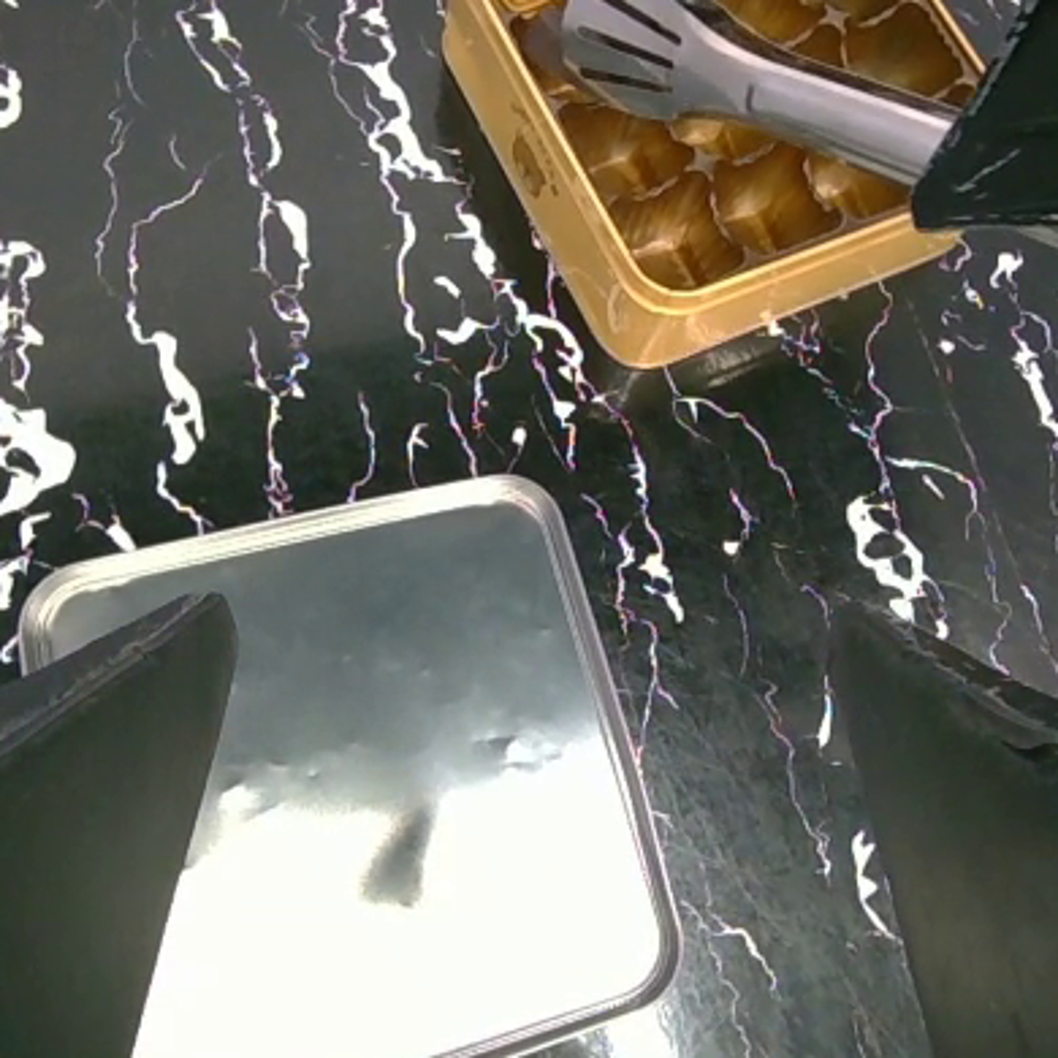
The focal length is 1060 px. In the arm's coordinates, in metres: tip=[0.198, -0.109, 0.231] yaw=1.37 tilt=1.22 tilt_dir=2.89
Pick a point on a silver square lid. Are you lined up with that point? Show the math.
Silver square lid: at (419, 896)
Where the gripper would land if lowered vertically: (435, 776)
Offset right in the picture ≈ -0.003 m
Offset up in the picture ≈ -0.038 m
Picture right, in the arm's axes = (cos(yaw), sin(yaw)) = (cos(1.37), sin(1.37)) = (0.199, 0.980)
Picture up, in the arm's axes = (-sin(yaw), cos(yaw)) = (-0.980, 0.199)
Move = offset right × picture right + offset up × picture up = -0.003 × (0.199, 0.980) + (-0.038) × (-0.980, 0.199) = (0.037, -0.011) m
Goal = tip + move = (0.198, -0.109) + (0.037, -0.011) = (0.235, -0.120) m
Length of the move = √(0.037² + (-0.011)²) = 0.039 m
Lined up (within 0.02 m)? 0.039 ≥ 0.02, so no
